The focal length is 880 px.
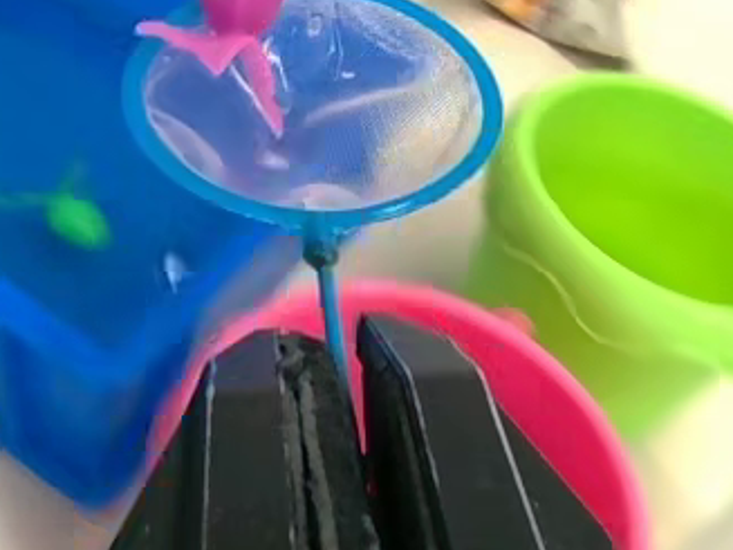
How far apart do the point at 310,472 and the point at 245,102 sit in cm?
12.1

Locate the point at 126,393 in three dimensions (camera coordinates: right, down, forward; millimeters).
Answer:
(-64, 31, 228)

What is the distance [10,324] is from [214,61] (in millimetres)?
97

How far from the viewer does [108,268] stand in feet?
1.027

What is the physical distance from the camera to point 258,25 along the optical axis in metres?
0.183

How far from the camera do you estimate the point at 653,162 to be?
0.349m

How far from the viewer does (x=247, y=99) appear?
176 mm

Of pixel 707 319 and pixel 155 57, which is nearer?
pixel 155 57

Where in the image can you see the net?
[312,108]

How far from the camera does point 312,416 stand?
2.87 inches

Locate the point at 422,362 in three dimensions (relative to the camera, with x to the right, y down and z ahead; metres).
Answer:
(0.005, 0.008, 0.076)

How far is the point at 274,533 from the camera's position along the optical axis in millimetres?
59

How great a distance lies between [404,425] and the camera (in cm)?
7.0

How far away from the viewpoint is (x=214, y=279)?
248mm

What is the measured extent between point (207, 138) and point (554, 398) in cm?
12.6

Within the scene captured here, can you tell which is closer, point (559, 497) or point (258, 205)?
point (559, 497)

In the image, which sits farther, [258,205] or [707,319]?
[707,319]

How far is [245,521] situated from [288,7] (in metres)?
0.147
